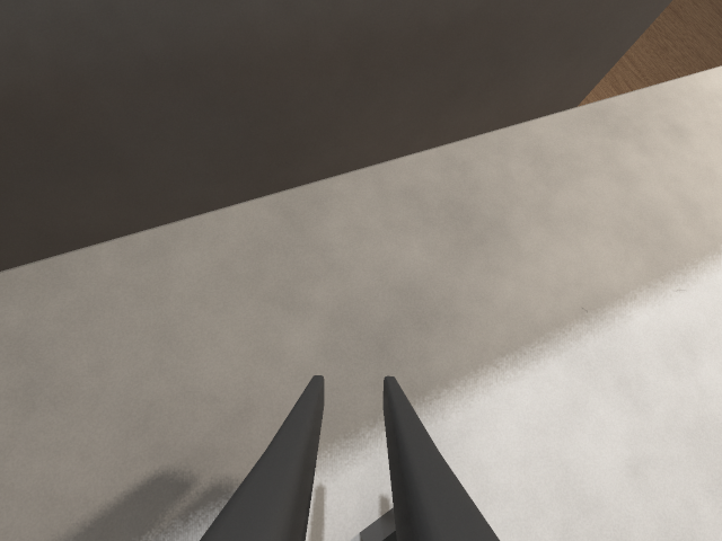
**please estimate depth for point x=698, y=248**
198 millimetres

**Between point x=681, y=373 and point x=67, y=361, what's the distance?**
258 millimetres

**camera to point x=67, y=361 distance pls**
133 millimetres

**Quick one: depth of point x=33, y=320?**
136 millimetres

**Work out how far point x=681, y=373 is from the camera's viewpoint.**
169 millimetres

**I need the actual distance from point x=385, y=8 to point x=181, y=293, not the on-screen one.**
186 millimetres

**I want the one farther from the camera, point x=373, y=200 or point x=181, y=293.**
point x=373, y=200

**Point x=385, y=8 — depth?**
203 millimetres

